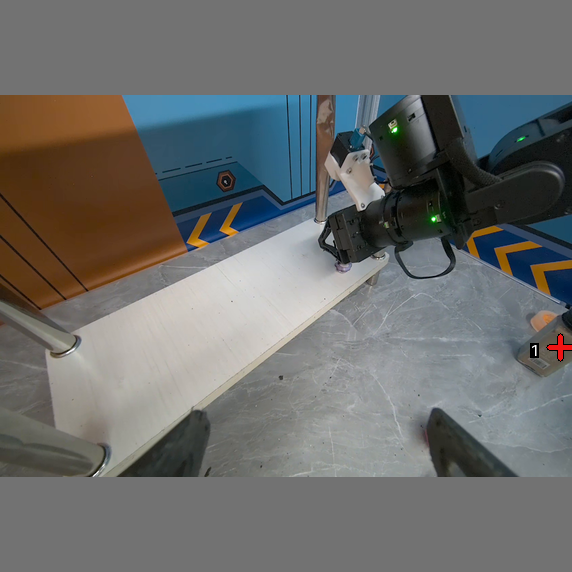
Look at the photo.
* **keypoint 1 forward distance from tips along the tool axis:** 0.190 metres
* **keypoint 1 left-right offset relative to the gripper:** 0.349 metres to the right
